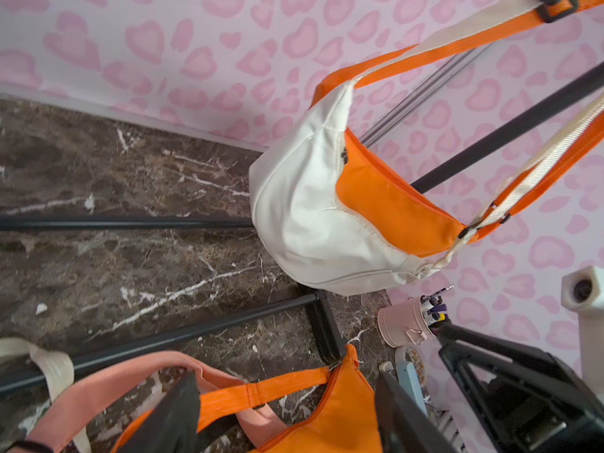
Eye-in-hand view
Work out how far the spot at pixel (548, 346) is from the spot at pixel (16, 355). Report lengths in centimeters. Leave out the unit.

89.7

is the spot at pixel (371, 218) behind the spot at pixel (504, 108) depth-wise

No

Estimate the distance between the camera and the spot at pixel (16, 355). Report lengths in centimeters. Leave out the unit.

26.9

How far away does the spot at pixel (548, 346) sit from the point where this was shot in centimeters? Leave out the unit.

62.6

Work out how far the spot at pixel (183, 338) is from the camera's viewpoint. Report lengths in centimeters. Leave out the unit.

35.6

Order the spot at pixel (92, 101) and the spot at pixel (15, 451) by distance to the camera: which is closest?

spot at pixel (15, 451)

